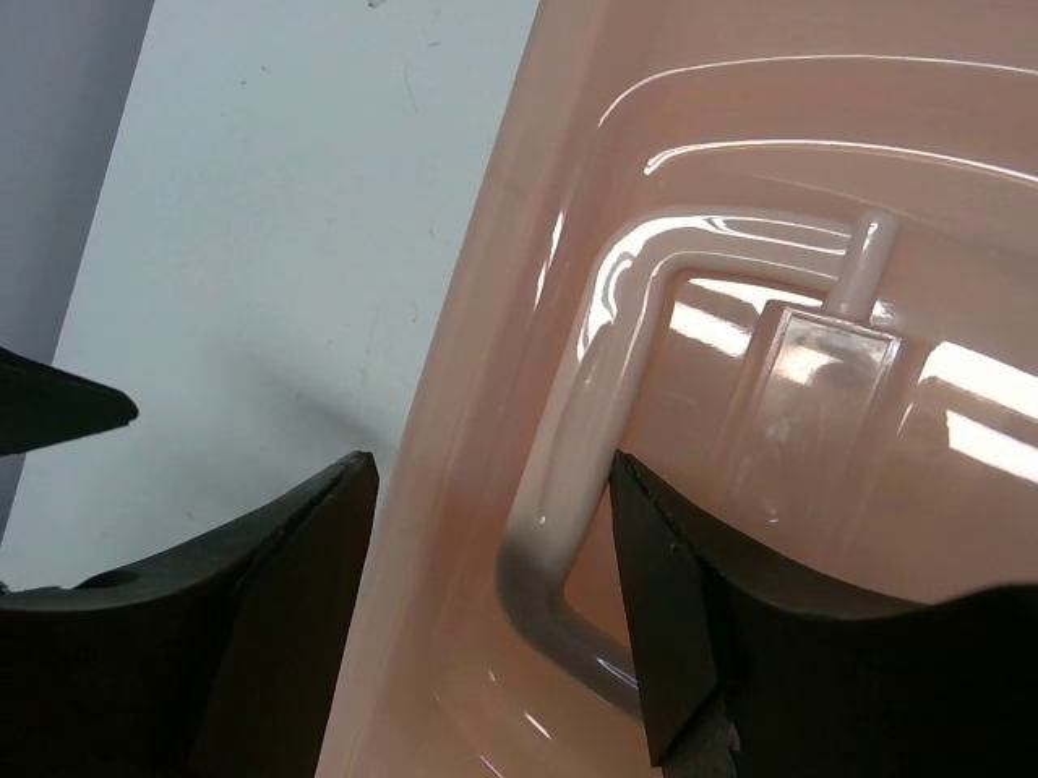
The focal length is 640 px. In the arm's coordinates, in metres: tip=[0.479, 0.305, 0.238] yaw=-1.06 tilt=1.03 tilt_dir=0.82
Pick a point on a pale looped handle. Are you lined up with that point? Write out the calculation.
Pale looped handle: pixel (560, 470)
Where the gripper would land if lowered straight down: (691, 456)
Gap right in the picture ≈ 0.016 m (measured parallel to the ground, though from here the point appears left of the landing spot)
Gap up in the picture ≈ -0.001 m
Picture right, in the arm's axes = (cos(yaw), sin(yaw)) = (cos(-1.06), sin(-1.06)) = (0.489, -0.872)
Picture up, in the arm's axes = (-sin(yaw), cos(yaw)) = (0.872, 0.489)
Move = gap right × picture right + gap up × picture up = 0.016 × (0.489, -0.872) + (-0.001) × (0.872, 0.489) = (0.007, -0.014) m
Target = tip + move = (0.479, 0.305) + (0.007, -0.014) = (0.486, 0.291) m
Distance to move = √(0.007² + (-0.014)²) = 0.016 m
Lined up (within 0.02 m)? 0.016 < 0.02, so yes
